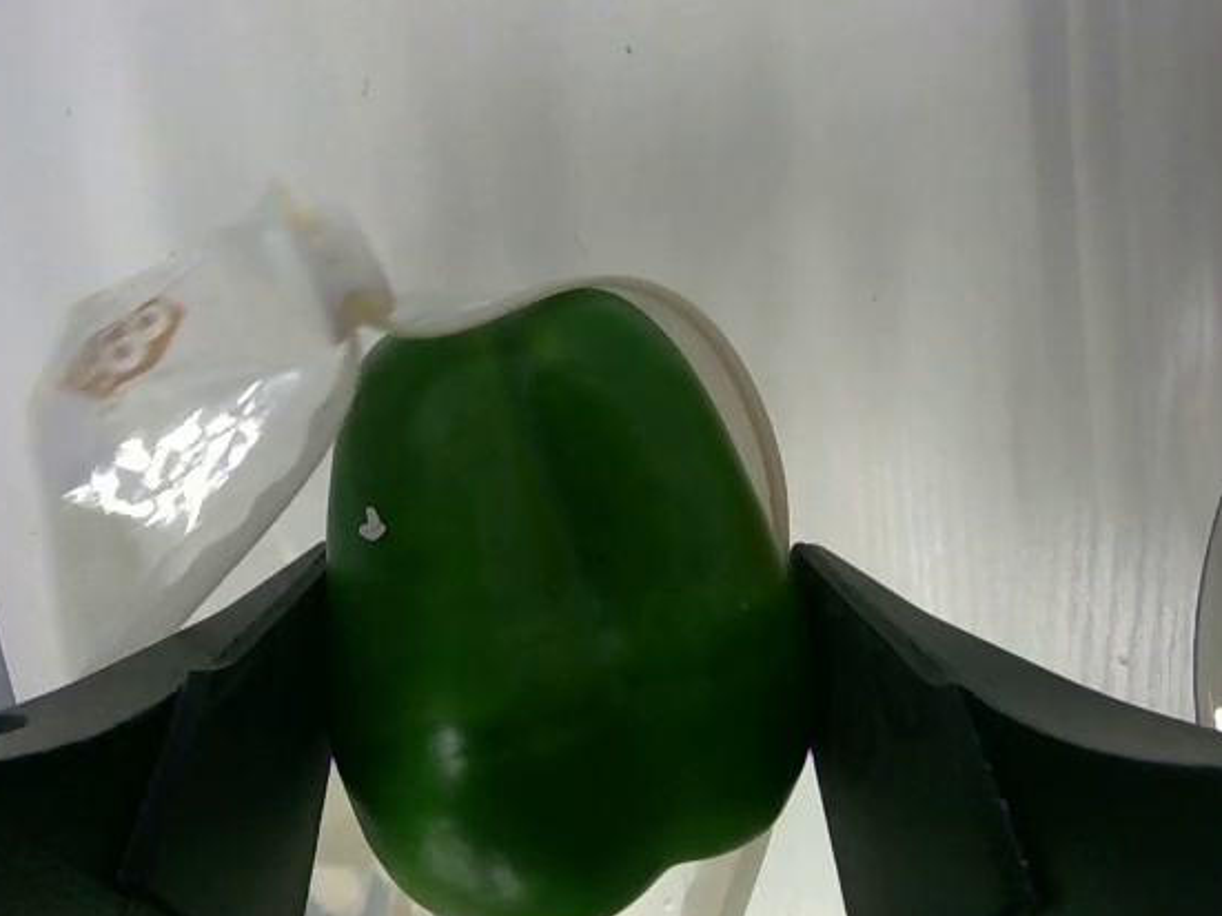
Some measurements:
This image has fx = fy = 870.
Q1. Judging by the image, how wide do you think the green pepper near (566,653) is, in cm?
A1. I'd put it at 6.6 cm.

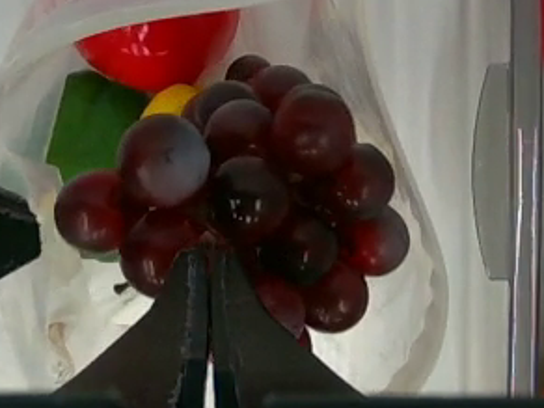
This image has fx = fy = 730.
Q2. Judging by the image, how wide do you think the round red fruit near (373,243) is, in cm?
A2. I'd put it at 1.8 cm.

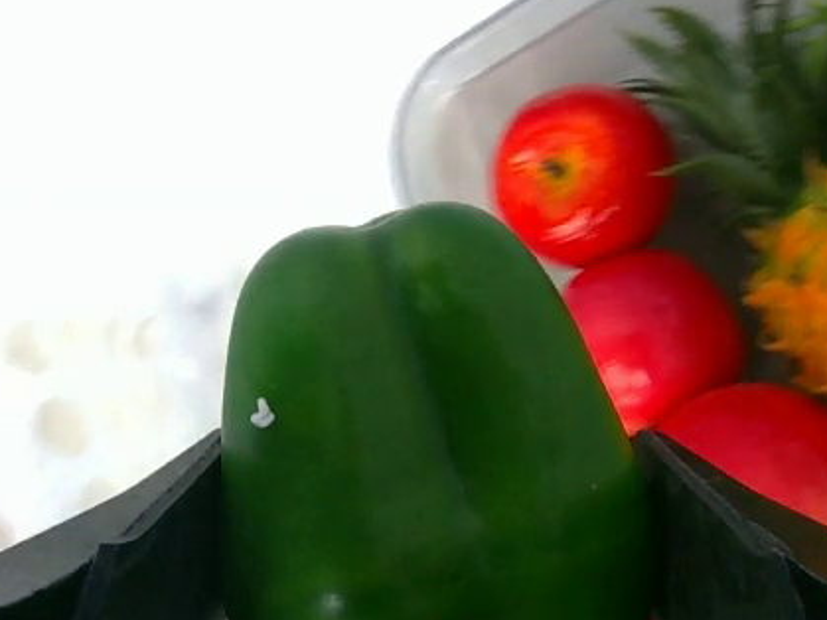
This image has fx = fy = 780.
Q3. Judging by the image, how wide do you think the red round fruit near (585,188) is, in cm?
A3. I'd put it at 7.0 cm.

